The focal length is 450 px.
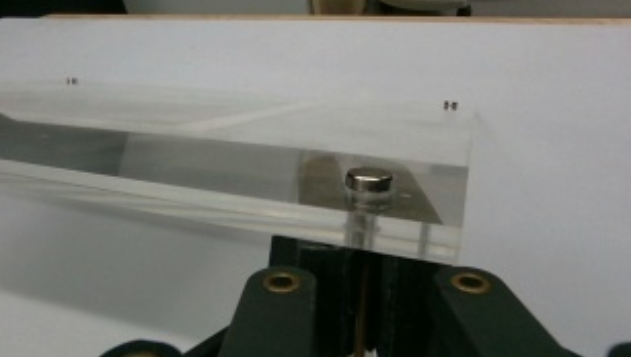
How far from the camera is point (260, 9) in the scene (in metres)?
1.46

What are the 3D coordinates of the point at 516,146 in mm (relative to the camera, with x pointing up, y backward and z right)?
(18, -249, 112)

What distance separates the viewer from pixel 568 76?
0.29 meters

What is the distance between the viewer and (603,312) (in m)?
0.17

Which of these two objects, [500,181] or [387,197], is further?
[500,181]

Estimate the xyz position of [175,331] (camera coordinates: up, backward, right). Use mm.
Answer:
(-64, -186, -59)

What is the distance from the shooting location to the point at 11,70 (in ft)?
1.41

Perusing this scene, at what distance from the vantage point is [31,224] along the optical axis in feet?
0.82

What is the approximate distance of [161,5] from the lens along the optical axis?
1.51 meters

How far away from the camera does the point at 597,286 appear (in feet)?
0.58

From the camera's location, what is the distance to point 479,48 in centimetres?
34.1

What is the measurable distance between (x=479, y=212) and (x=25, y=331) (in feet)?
0.71

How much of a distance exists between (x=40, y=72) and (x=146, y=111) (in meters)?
0.17

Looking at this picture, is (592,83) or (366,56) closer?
(592,83)

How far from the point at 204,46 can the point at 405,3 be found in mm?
1471

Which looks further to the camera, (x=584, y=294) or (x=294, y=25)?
(x=294, y=25)

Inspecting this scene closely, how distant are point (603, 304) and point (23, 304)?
0.823ft
